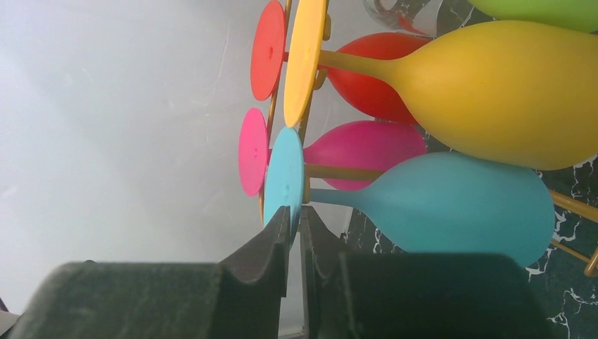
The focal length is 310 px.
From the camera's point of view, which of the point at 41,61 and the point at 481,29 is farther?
the point at 41,61

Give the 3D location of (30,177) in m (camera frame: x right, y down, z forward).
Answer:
(-0.477, 0.009, 0.536)

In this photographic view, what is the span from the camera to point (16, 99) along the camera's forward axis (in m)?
0.493

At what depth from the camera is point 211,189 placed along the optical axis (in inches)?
25.87

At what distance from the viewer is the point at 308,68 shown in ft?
0.436

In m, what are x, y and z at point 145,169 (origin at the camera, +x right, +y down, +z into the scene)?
(-0.302, -0.007, 0.596)

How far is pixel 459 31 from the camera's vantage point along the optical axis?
159 millimetres

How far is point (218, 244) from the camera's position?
0.708m

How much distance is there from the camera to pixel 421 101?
0.548 feet

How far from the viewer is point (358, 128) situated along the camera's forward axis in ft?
0.969

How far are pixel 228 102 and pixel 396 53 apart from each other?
16.48 inches

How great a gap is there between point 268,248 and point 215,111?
21.94 inches

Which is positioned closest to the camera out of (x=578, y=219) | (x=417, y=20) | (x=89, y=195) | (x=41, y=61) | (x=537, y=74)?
(x=537, y=74)

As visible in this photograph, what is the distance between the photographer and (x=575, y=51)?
0.480 feet

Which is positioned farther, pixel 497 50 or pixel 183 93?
pixel 183 93

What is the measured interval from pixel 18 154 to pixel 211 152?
12.58 inches

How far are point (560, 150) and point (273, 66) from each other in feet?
0.616
